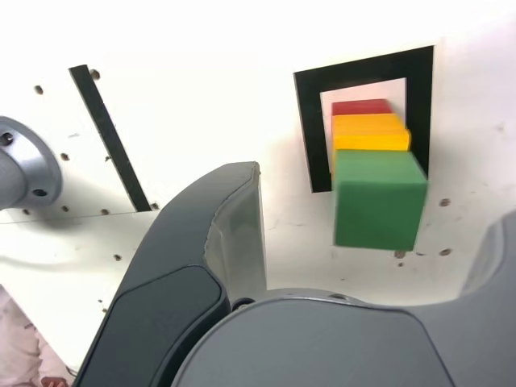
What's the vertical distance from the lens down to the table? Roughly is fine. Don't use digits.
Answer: Ten inches
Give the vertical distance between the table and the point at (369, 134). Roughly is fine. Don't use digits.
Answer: Three inches
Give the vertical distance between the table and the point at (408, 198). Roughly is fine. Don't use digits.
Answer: Five inches
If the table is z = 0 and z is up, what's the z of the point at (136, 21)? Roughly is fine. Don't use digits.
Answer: Zero inches
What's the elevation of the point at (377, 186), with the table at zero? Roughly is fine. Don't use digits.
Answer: Five inches
